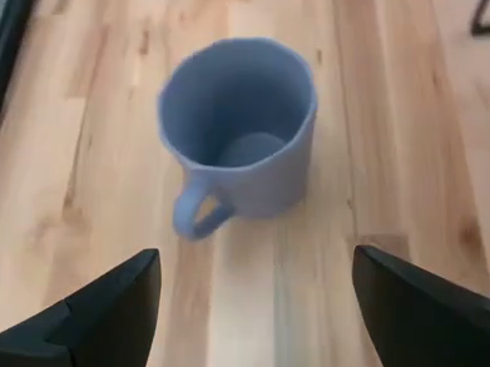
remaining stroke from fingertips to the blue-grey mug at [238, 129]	201mm
